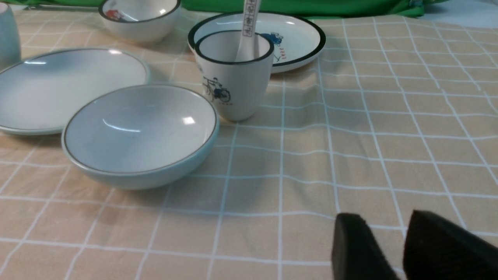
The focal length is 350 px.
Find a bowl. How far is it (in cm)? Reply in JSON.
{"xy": [139, 135], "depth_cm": 35.3}
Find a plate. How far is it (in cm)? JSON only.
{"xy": [51, 84], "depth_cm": 42.2}
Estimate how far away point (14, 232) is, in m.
0.27
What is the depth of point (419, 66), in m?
0.47
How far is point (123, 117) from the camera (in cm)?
34.6
